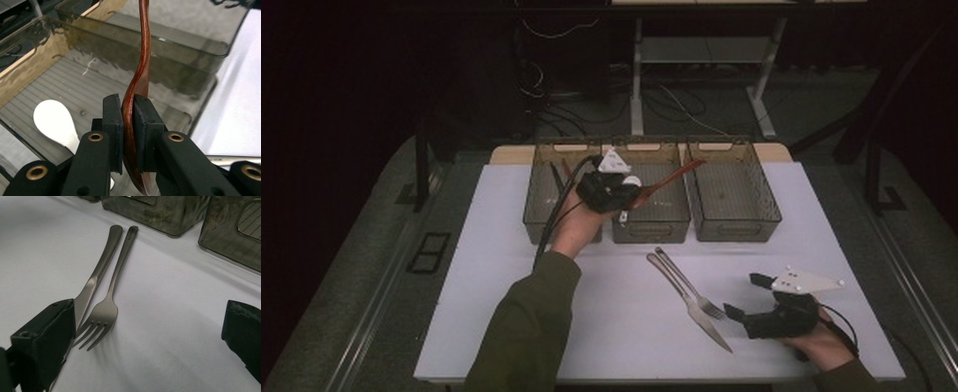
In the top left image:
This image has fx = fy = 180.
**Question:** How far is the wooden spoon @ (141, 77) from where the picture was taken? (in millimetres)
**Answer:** Around 105 millimetres.

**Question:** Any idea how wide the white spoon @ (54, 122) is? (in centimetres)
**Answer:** Around 4.1 centimetres.

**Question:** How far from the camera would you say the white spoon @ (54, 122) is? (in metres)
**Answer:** Around 0.223 metres.

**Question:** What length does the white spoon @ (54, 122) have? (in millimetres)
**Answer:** Around 66 millimetres.

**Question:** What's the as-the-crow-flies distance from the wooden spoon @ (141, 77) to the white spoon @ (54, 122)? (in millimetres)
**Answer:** Around 154 millimetres.

